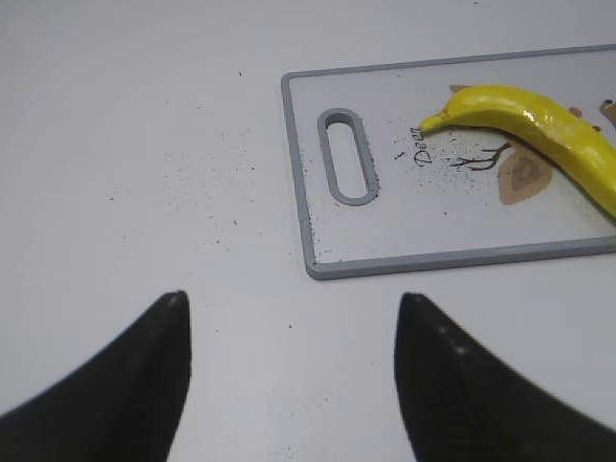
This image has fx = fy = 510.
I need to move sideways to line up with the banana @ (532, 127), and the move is twenty centimetres to the right.
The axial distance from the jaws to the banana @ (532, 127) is thirty-two centimetres.
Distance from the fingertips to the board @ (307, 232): twenty-seven centimetres.
